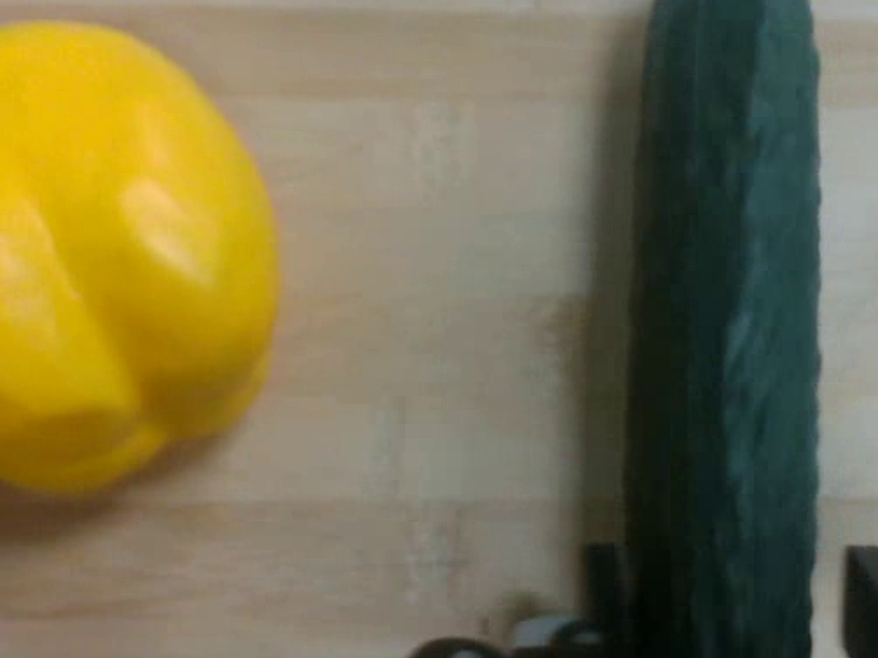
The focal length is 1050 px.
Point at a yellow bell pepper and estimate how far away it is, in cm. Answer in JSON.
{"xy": [116, 255], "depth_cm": 16.7}
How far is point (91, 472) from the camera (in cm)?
19.0
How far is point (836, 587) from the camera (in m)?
0.23
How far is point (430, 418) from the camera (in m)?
0.23
